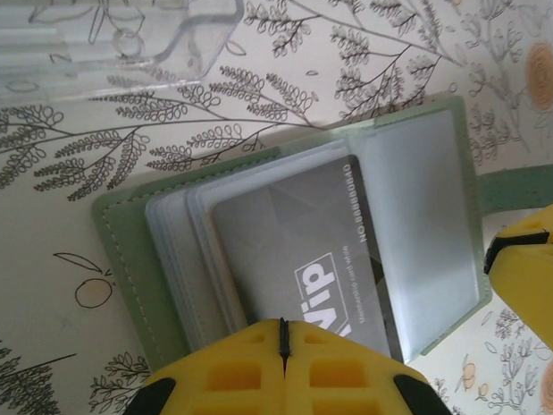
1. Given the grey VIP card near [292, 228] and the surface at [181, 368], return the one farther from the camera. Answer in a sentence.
Of the grey VIP card near [292, 228] and the surface at [181, 368], the one with the larger depth is the grey VIP card near [292, 228].
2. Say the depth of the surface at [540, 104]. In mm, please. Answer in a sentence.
The distance from the camera to the surface at [540, 104] is 206 millimeters.
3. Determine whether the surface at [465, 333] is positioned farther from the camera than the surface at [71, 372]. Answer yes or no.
Yes.
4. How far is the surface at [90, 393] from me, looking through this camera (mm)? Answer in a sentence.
The distance between the camera and the surface at [90, 393] comes out to 91 millimeters.
